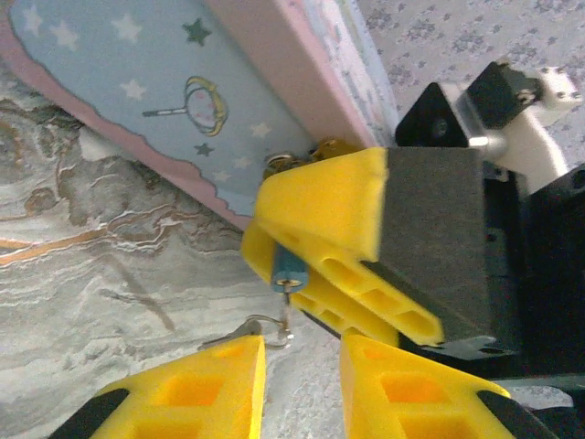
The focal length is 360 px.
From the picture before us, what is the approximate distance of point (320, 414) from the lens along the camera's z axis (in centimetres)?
19.3

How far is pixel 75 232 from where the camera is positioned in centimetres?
10.9

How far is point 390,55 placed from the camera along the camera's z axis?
2.266 ft

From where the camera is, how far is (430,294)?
0.286ft

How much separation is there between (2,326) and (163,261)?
0.174ft

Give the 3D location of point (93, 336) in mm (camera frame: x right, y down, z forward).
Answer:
(-60, 34, 105)

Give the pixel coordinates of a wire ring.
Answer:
(267,326)

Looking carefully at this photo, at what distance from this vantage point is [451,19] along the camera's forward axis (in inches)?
25.13

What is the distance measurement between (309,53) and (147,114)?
5.2 cm

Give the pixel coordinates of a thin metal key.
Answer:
(247, 330)

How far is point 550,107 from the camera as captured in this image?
0.491ft

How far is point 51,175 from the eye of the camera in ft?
0.354

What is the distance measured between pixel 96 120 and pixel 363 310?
0.103 m

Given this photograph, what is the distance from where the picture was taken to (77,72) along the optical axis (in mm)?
98

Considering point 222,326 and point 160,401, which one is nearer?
point 160,401

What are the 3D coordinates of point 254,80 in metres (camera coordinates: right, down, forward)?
(-0.012, -0.039, 0.099)

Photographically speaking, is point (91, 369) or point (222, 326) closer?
point (91, 369)

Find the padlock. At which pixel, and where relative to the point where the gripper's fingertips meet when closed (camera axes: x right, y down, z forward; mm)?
[291, 267], offset (-3, -21, 17)

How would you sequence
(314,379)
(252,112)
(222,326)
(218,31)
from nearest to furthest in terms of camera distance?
(218,31)
(252,112)
(222,326)
(314,379)

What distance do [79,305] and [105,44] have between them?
0.073 m
